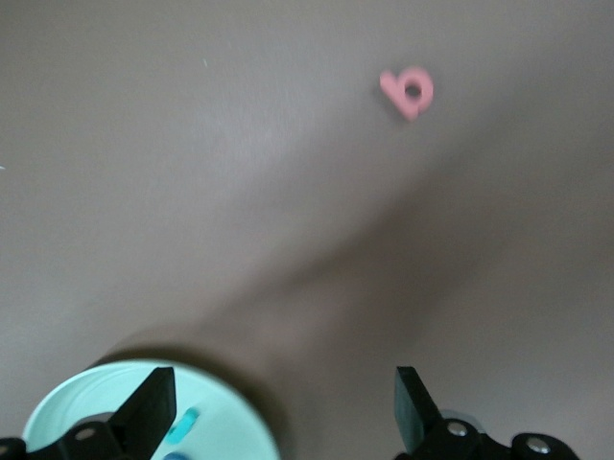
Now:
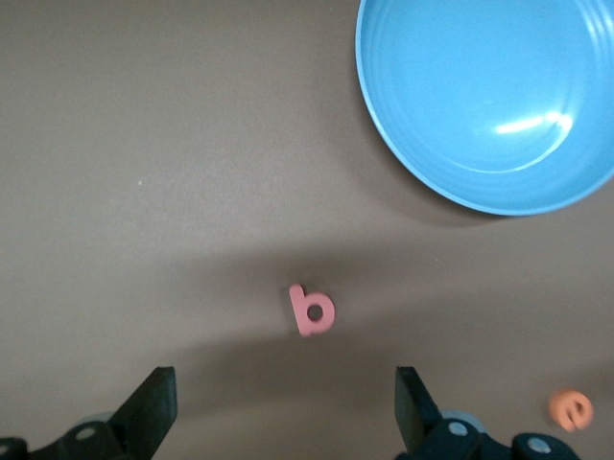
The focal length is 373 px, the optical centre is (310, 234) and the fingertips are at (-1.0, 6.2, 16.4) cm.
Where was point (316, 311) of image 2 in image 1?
[415, 88]
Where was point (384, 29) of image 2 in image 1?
out of view
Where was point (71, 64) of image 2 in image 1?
out of view
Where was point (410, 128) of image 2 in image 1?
out of view
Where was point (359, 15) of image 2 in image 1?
out of view
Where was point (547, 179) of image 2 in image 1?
out of view
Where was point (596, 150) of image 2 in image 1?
out of view
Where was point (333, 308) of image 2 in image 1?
[430, 78]
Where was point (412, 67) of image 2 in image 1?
out of view
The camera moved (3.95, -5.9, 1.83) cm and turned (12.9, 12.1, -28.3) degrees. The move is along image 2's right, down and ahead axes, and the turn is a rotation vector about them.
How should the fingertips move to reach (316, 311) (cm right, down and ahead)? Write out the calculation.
Same point in image 1: (415, 88)
Lens distortion: small
Corrected for the turn = (415, 88) rotated by (-12.9, -12.1, 28.3) degrees = (365, 222)
Shift in y = 222 - 311 = -89 px
Pixels from centre = 222 - 234 = -12 px
Depth = (focal length × move down - pixels from centre × move ahead) / shift = (373 × (-5.9) - (-12) × 1.83) / (-89) = (-2200.7 - (-21.96)) / (-89) = -2178.74 / (-89) = 24.5 cm
Right of the camera = (x - centre x) × depth / focal length = (316 - 310) × 24.5 / 373 = 0.4 cm
Down from the camera = (y - centre y) × depth / focal length = (311 - 234) × 24.5 / 373 = 5.1 cm
Offset = (right, down, depth) - fingertips = (0.4, 5.1, 24.5) - (-1.0, 6.2, 16.4) = (1.4, -1.1, 8.1) cm
Between the fingers? no
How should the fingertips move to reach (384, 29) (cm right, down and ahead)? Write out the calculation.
Same point in image 1: out of view, so can't triangulate
Estimated depth ≈ 22.9 cm
Right of the camera = (x - centre x) × depth / focal length = (384 - 310) × 22.9 / 373 = 4.5 cm
Down from the camera = (y - centre y) × depth / focal length = (29 - 234) × 22.9 / 373 = -12.6 cm
Offset = (right, down, depth) - fingertips = (4.5, -12.6, 22.9) - (-1.0, 6.2, 16.4) = (5.5, -18.8, 6.5) cm
Between the fingers? no
